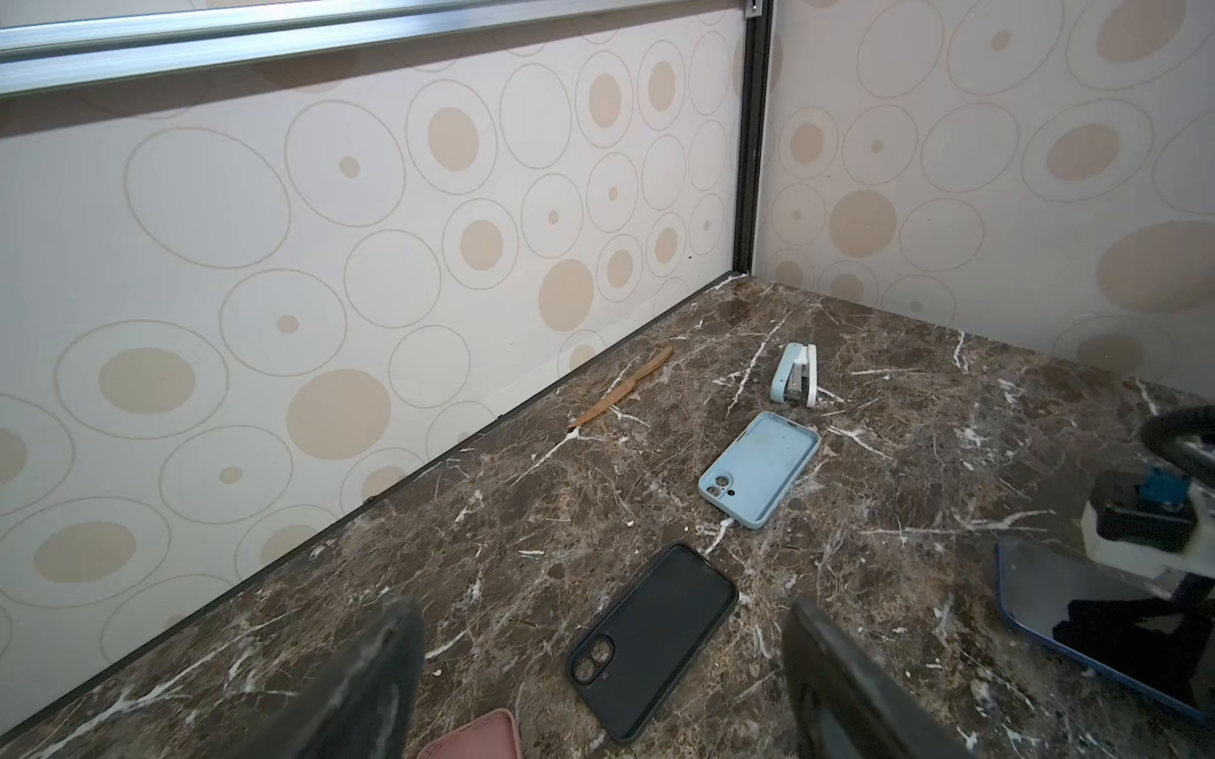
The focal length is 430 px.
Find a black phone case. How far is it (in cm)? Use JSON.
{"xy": [672, 607], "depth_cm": 36.7}
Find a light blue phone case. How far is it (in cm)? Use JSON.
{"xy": [748, 481], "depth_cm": 45.8}
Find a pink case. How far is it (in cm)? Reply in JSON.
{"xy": [500, 736], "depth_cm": 31.3}
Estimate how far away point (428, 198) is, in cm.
47.2
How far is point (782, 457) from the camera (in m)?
0.476
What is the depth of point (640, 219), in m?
0.695
